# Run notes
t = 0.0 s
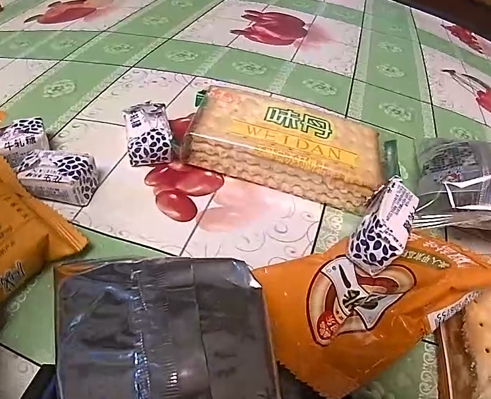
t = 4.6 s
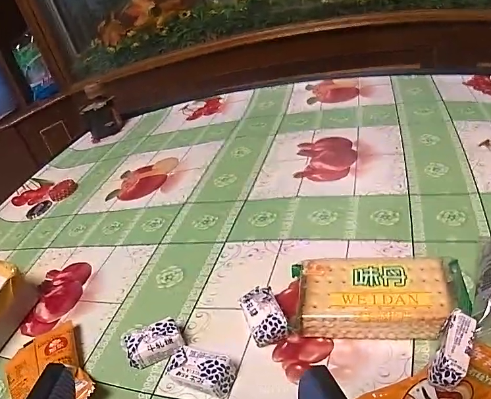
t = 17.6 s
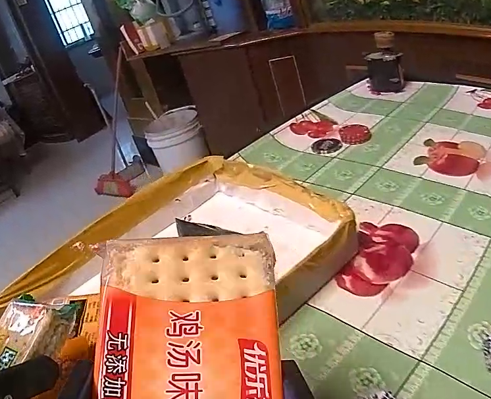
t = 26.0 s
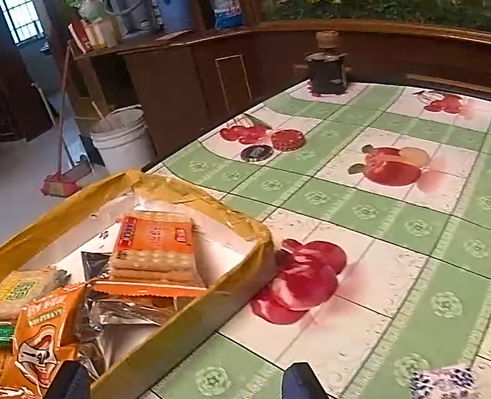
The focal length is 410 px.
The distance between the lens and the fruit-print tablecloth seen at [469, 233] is 11.6 inches.
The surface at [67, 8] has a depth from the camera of 72.0 inches.
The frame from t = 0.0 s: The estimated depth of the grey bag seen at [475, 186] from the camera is 5.7 inches.
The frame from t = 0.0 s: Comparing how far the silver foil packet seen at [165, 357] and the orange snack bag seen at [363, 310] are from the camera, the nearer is the silver foil packet.
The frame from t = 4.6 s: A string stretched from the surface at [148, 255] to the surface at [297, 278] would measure 5.2 inches.
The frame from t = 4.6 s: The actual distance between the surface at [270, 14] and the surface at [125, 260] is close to 43.3 inches.
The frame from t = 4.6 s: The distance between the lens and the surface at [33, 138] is 56.0 inches.
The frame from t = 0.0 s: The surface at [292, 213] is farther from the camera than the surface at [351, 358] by 2.6 inches.
